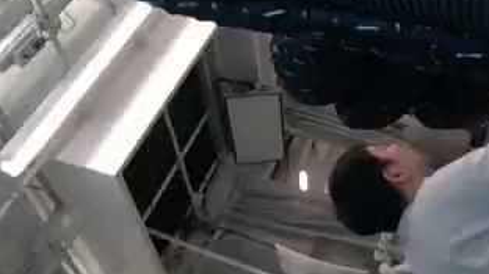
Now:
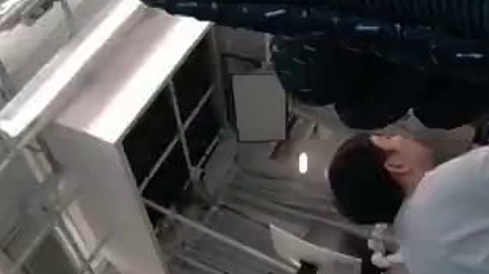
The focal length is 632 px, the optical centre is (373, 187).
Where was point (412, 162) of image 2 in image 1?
[411, 169]
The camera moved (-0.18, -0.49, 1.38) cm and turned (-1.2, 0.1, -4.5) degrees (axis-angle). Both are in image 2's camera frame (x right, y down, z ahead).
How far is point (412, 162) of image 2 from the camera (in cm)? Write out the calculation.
Match in image 1: (411, 169)
Lens distortion: small
Corrected for the turn = (411, 169) rotated by (1.2, -0.1, 4.5) degrees = (412, 159)
Disparity in y = 159 - 162 = -3 px, too small to triangulate
Estimated depth: about 117.0 cm
